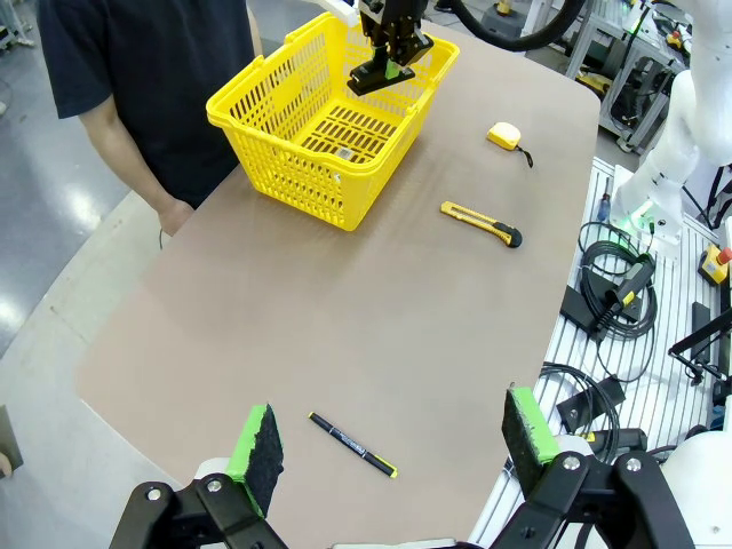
- the surface at (689, 299) rearward offset from the surface at (340, 516): 0.342 m.
- the surface at (337, 145) depth estimate: 0.720 m.
- the surface at (159, 168) → the surface at (689, 299) length: 1.233 m.
- sensor-to-surface at (634, 101) distance: 1.996 m.
- range to the surface at (175, 523): 0.087 m.
- the surface at (175, 523) to the surface at (634, 101) straight line: 2.804 m.
- nearest pick (the surface at (423, 320), the surface at (159, 168)): The surface at (423, 320).
